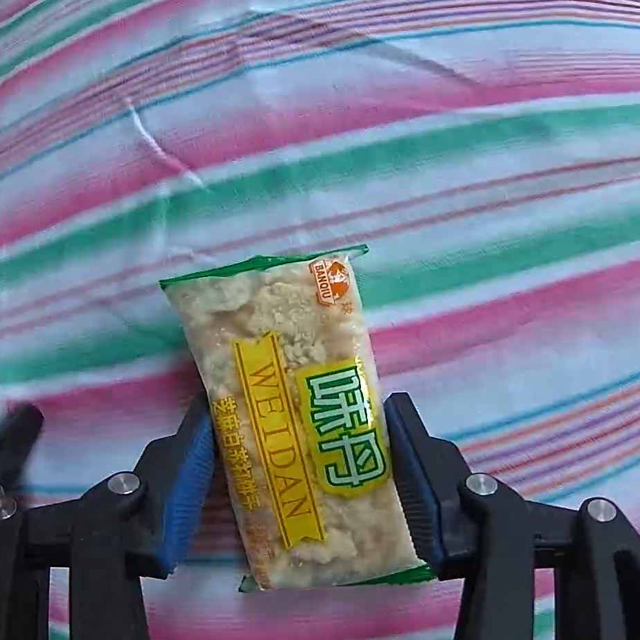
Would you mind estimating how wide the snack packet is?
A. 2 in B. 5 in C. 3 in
A.
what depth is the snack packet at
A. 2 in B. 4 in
B.
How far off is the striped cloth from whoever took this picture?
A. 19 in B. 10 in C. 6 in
C.
